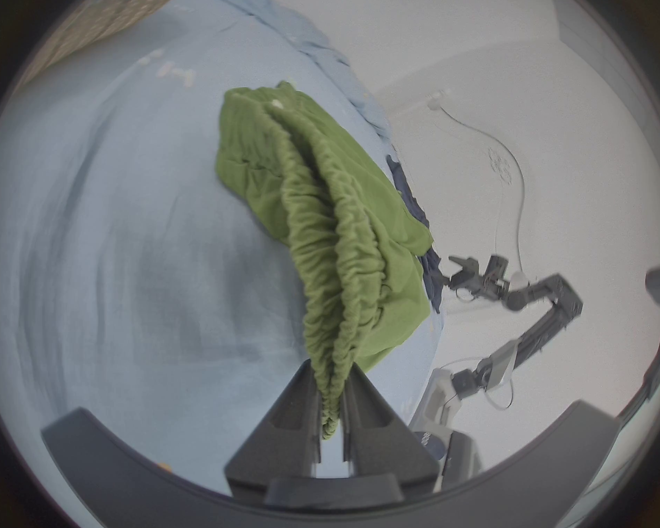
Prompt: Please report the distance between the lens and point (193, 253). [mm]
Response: Roughly 75 mm.

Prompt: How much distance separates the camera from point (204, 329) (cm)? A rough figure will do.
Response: Looks like 7 cm.

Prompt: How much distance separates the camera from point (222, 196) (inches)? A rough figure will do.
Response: It's about 4 in away.

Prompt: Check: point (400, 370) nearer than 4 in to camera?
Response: no

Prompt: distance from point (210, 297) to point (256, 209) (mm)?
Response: approx 58 mm

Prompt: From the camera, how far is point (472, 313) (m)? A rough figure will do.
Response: Roughly 0.73 m from the viewpoint.

